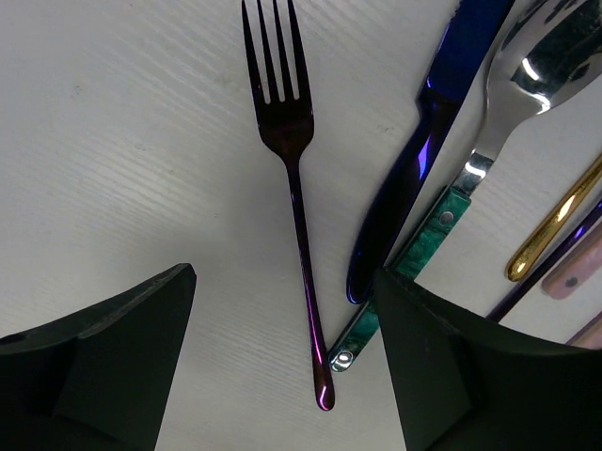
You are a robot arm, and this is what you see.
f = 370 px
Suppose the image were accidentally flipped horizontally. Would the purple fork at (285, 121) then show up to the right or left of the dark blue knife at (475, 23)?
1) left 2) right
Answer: 2
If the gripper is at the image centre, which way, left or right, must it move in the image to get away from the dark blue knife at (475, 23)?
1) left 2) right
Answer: 1
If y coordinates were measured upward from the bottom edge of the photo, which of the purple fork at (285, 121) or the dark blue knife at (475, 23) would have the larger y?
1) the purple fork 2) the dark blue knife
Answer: 2
